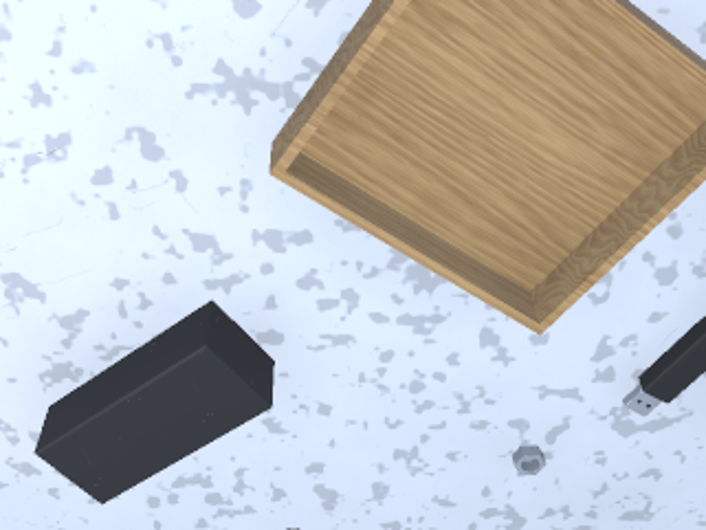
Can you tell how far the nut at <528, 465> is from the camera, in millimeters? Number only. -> 439
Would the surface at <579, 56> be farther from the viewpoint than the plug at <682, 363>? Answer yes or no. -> No.
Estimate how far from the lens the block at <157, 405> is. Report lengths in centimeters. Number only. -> 37.3
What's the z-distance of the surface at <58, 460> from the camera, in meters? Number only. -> 0.389
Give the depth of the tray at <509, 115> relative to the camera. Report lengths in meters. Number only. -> 0.341
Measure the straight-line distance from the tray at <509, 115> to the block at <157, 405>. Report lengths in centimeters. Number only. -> 17.5
